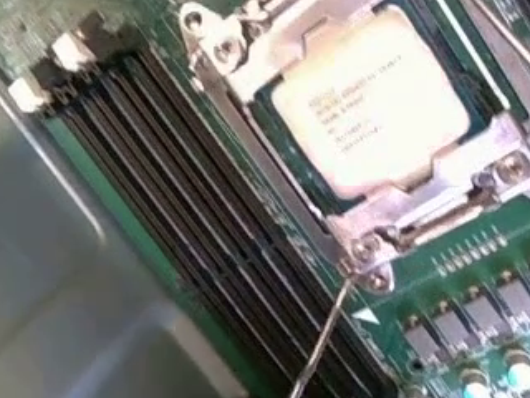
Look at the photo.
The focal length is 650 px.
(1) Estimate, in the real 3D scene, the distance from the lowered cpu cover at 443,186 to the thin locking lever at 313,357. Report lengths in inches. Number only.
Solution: 2.8
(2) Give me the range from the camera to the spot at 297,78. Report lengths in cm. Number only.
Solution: 17.7
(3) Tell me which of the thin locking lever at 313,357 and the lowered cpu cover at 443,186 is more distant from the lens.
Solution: thin locking lever
